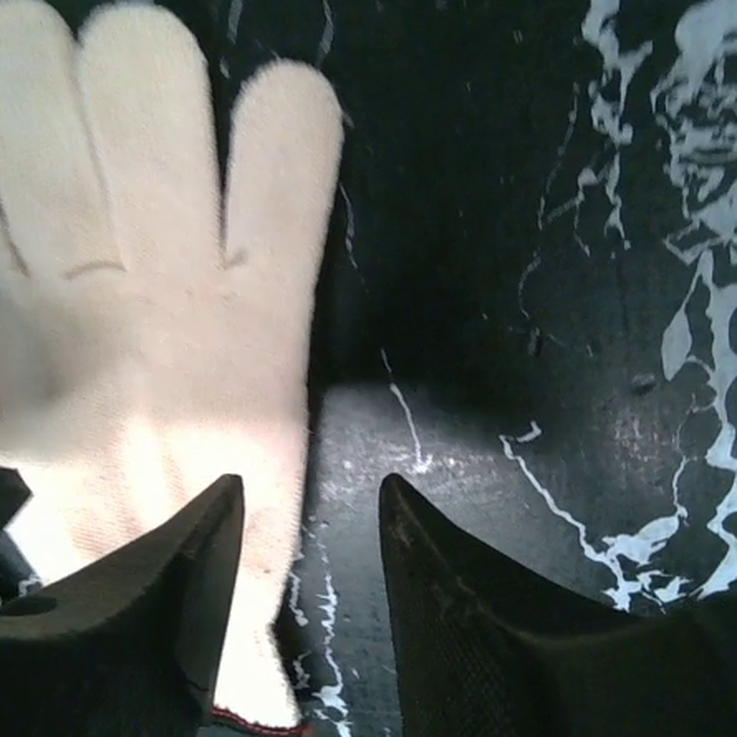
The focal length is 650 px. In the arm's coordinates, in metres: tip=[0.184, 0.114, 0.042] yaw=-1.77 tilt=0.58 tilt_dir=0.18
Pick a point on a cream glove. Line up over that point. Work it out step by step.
Cream glove: at (113, 353)
Going straight down, the gripper lands at: (341, 436)
Gap right in the image ≈ -0.063 m
Gap up in the image ≈ 0.021 m
Image right, in the arm's axes = (cos(yaw), sin(yaw)) = (cos(-1.77), sin(-1.77)) = (-0.198, -0.980)
Image up, in the arm's axes = (-sin(yaw), cos(yaw)) = (0.980, -0.198)
Move = gap right * image right + gap up * image up = -0.063 * (-0.198, -0.980) + 0.021 * (0.980, -0.198) = (0.033, 0.058) m
Target = tip + move = (0.184, 0.114) + (0.033, 0.058) = (0.217, 0.172) m
Length of the move = sqrt(0.033^2 + 0.058^2) = 0.067 m
Lined up to begin with (within 0.02 m)? 0.067 >= 0.02, so no
